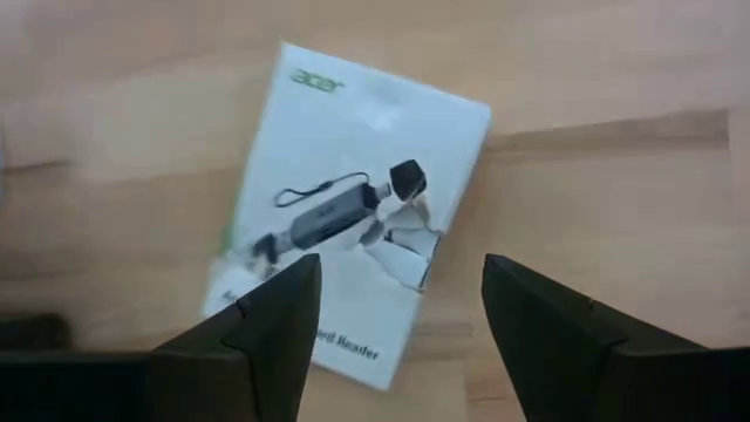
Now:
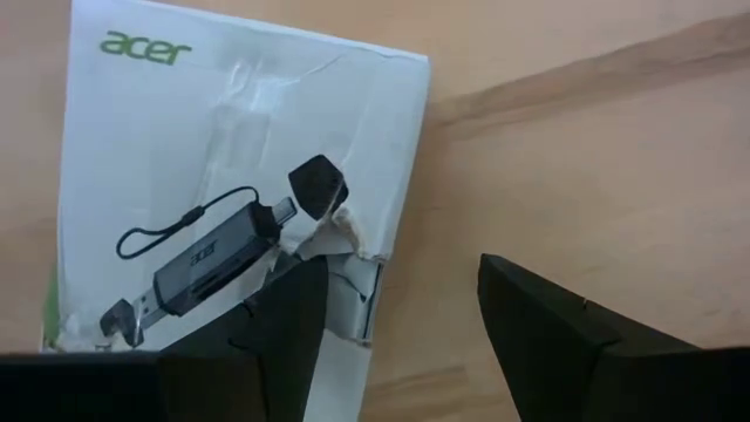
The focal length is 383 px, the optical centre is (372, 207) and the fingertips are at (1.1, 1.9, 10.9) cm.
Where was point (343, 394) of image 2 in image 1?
[393, 326]
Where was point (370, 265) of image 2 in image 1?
[434, 236]
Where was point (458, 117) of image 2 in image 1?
[502, 148]
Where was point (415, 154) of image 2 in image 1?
[472, 168]
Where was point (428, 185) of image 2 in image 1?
[479, 189]
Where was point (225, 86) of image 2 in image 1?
[360, 109]
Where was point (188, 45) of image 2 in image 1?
[343, 83]
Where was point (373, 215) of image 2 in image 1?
[440, 203]
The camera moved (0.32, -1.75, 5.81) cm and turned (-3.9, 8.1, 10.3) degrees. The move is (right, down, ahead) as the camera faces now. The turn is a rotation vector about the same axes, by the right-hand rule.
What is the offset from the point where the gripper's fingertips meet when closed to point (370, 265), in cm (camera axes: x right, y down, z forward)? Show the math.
Same point in image 1: (434, 236)
Lens distortion: small
With the camera's turn undone = (434, 236) rotated by (3.9, -8.1, -10.3) degrees = (381, 203)
Disparity in y = 203 - 265 = -62 px
Pixels from centre = 203 - 207 = -4 px
Depth = (focal length * move down - pixels from centre * move ahead) / disparity = (383 * (-1.75) - (-4) * 5.81) / (-62) = (-670.25 - (-23.24)) / (-62) = -647.01 / (-62) = 10.4 cm
Right of the camera = (x - centre x) * depth / focal length = (370 - 372) * 10.4 / 383 = -0.1 cm
Down from the camera = (y - centre y) * depth / focal length = (265 - 207) * 10.4 / 383 = 1.6 cm
From the fingertips = (right, down, depth) - fingertips = (-0.1, 1.6, 10.4) - (1.1, 1.9, 10.9) = (-1.2, -0.3, -0.5) cm
Would the fingertips close on that exact spot? yes
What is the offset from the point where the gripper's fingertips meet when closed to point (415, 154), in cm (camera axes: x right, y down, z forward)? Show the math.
Same point in image 1: (472, 168)
Lens distortion: small
With the camera's turn undone = (472, 168) rotated by (3.9, -8.1, -10.3) degrees = (406, 131)
Disparity in y = 131 - 154 = -23 px
Pixels from centre = 131 - 207 = -76 px
Depth = (focal length * move down - pixels from centre * move ahead) / disparity = (383 * (-1.75) - (-76) * 5.81) / (-23) = (-670.25 - (-441.56)) / (-23) = -228.69 / (-23) = 9.9 cm
Right of the camera = (x - centre x) * depth / focal length = (415 - 372) * 9.9 / 383 = 1.1 cm
Down from the camera = (y - centre y) * depth / focal length = (154 - 207) * 9.9 / 383 = -1.4 cm
From the fingertips = (right, down, depth) - fingertips = (1.1, -1.4, 9.9) - (1.1, 1.9, 10.9) = (0.0, -3.3, -1.0) cm
Would the fingertips close on that exact spot? no
